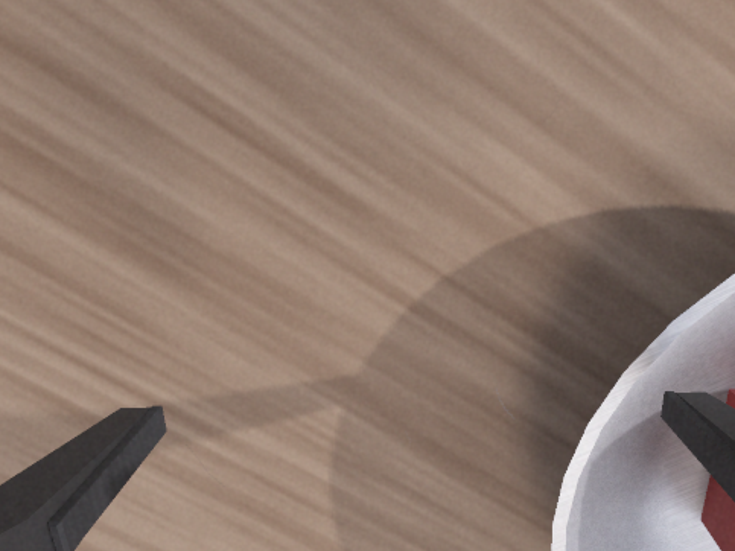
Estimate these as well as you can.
**What is the depth value of the bowl near (652,489)? Answer in millimetres.**
146

**Which gripper-frame move puts the fingers right at point (8,460)? Answer in millimetres.**
110 to the left, 36 down, 40 forward

**Vertical misalignment, gripper frame, to the bowl near (652,489): how much and which way? Answer in millimetres.**
39 down

**What is the projected distance from the fingertips to point (178,401) along the approach direction? Answer in millimetres.**
38

**What's the lateral misalignment of the bowl near (652,489) relative to the jaws? Answer in millimetres.**
62 to the right

**Relative to my gripper, is point (178,401) on the left or the right?**
left

